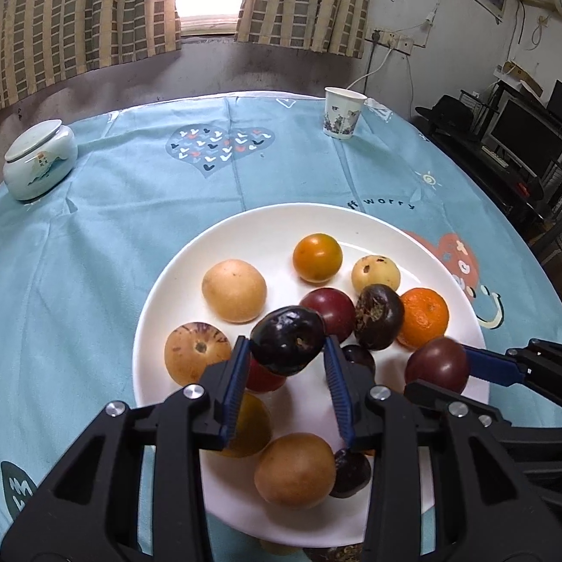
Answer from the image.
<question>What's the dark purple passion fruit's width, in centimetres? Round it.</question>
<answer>3</answer>
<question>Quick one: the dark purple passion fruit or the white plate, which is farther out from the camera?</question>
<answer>white plate</answer>
